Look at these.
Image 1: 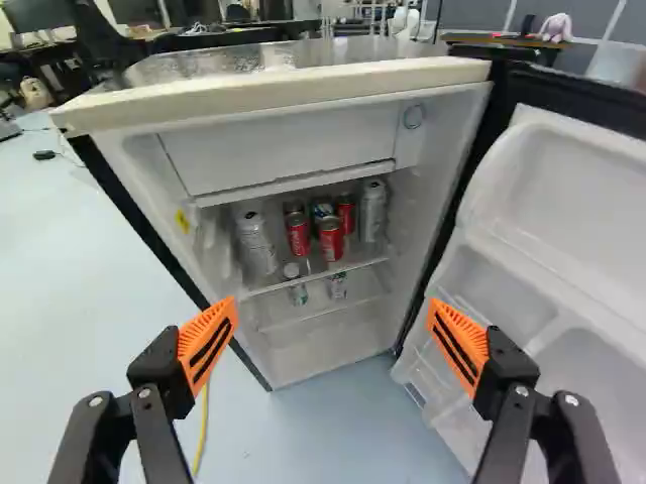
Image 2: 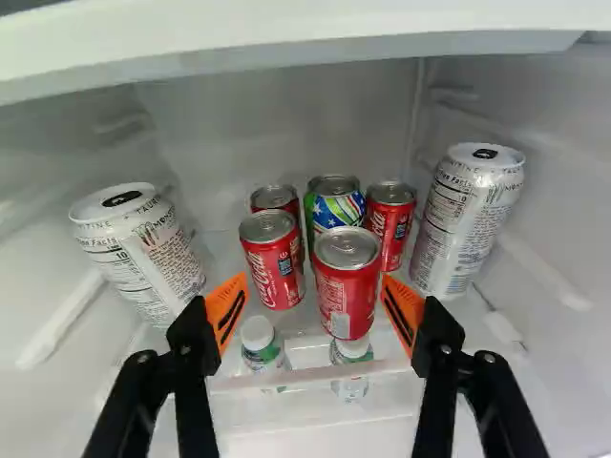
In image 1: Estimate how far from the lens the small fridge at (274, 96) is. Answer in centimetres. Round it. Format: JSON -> {"answer_cm": 23}
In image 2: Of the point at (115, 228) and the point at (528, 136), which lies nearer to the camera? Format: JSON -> {"answer": "point at (115, 228)"}
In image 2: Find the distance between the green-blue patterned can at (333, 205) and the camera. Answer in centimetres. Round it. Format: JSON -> {"answer_cm": 22}
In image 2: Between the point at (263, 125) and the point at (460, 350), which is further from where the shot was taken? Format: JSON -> {"answer": "point at (263, 125)"}
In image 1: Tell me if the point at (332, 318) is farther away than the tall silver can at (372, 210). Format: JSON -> {"answer": true}
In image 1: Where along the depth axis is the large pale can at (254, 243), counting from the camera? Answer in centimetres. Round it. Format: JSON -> {"answer_cm": 50}
